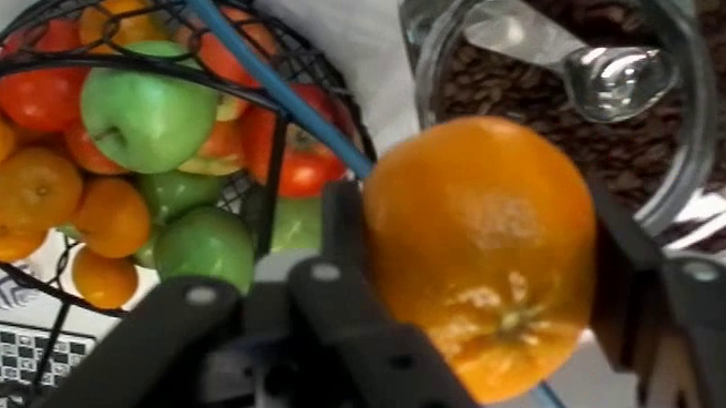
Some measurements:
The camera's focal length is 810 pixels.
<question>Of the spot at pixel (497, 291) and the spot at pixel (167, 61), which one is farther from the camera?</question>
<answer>The spot at pixel (167, 61)</answer>
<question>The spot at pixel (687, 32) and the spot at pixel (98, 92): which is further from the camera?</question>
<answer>The spot at pixel (98, 92)</answer>
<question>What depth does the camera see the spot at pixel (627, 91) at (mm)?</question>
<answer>401 mm</answer>
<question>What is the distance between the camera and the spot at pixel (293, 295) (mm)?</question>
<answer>122 mm</answer>
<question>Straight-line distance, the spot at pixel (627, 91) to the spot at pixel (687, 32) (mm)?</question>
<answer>97 mm</answer>
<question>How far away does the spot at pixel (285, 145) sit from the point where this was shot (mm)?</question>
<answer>442 mm</answer>
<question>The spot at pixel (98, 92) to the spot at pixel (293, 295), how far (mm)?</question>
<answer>329 mm</answer>
